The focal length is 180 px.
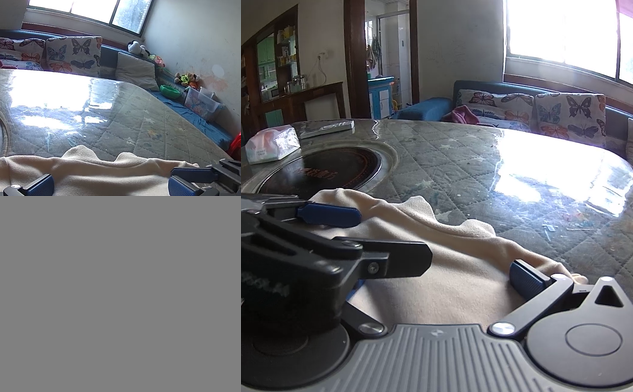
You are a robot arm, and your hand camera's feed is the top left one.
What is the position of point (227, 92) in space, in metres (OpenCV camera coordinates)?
(1.278, -0.118, 1.880)

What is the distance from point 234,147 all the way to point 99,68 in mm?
1633

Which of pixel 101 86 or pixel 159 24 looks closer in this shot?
pixel 101 86

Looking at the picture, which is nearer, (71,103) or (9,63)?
(71,103)

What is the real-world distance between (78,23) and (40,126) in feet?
8.401

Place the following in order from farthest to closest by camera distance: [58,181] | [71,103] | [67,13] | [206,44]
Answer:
[67,13], [206,44], [71,103], [58,181]

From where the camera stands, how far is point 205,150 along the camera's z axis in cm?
36.8

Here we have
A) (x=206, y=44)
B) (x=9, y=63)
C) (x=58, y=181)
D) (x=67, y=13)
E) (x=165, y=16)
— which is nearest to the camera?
(x=58, y=181)

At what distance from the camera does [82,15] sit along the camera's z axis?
2560 mm

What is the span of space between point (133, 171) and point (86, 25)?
269.6cm

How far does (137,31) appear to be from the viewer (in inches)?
124.74

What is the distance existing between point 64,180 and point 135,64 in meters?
2.160

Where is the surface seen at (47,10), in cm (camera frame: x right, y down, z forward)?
(-99.4, -128.7, 218.7)

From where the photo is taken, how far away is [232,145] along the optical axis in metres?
1.475

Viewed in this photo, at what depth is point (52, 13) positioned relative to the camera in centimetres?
219.1

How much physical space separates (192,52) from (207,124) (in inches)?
44.19

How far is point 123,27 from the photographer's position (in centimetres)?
298.5

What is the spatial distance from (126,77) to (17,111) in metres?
1.905

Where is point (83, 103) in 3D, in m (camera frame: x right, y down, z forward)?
(-0.078, 0.010, 0.376)

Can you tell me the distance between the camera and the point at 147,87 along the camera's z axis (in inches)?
85.79

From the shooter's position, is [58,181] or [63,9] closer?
[58,181]

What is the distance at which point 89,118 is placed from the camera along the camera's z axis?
1.041 ft

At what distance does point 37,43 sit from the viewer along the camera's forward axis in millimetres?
1555
